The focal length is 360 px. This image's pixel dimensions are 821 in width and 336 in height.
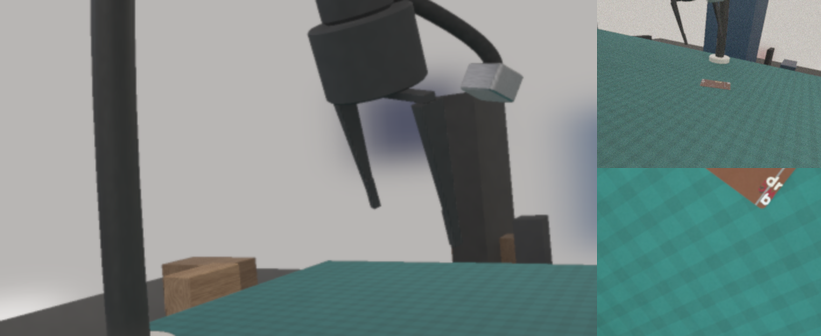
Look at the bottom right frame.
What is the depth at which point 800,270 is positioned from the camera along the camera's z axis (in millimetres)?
238

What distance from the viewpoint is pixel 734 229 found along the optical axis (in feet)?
0.785

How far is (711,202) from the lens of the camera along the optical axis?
235 millimetres

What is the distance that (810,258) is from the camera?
23.2cm
